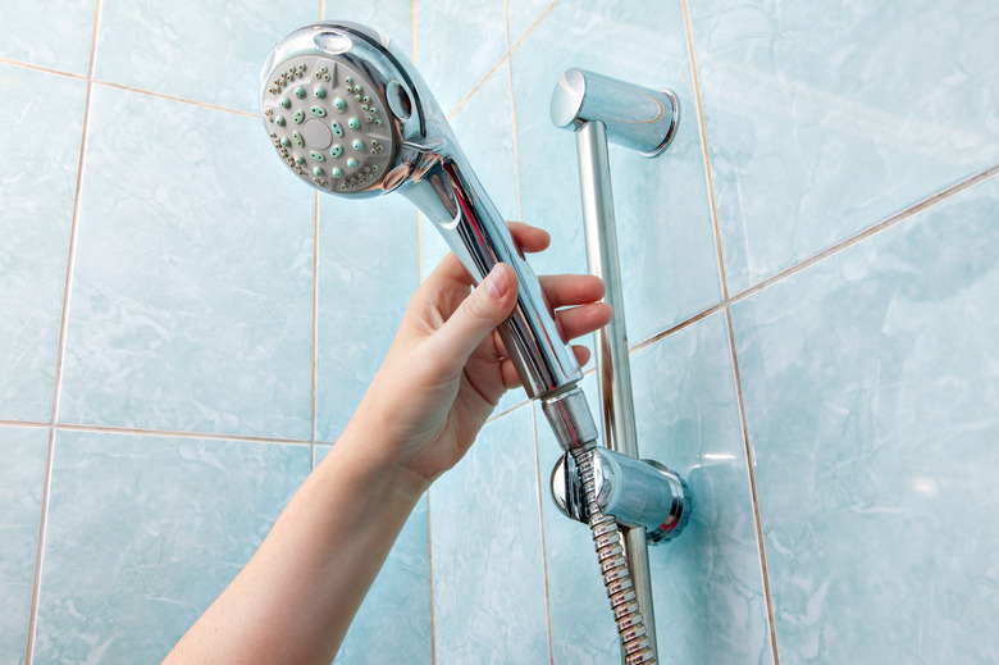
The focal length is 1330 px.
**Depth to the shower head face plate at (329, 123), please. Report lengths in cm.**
Roughly 52.2 cm from the viewpoint.

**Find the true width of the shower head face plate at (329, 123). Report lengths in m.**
Somewhere near 0.065 m.

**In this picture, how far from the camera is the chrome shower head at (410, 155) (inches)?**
It's about 21.4 in away.

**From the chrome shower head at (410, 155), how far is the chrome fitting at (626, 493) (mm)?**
It comes to 168 mm.

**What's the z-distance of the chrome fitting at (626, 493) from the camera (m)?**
0.561 m or so.

